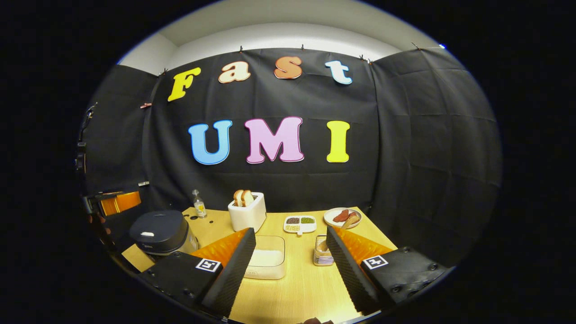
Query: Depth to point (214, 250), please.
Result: 3.3 in.
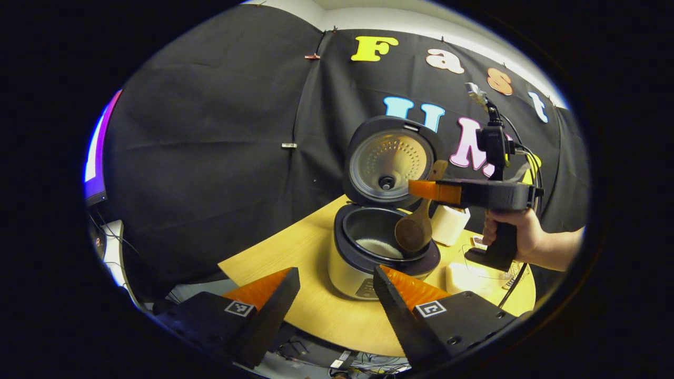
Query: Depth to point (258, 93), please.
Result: 24.5 in.
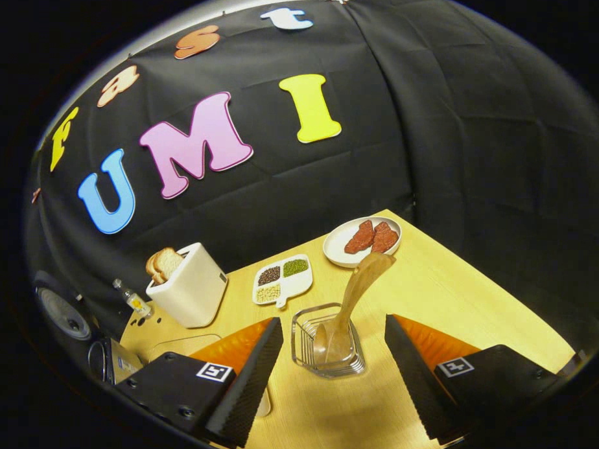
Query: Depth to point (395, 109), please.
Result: 26.6 in.
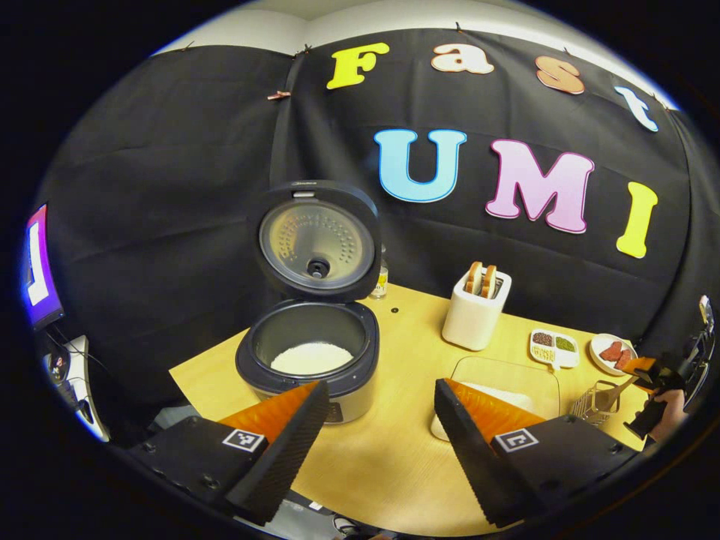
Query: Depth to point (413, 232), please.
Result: 32.7 in.
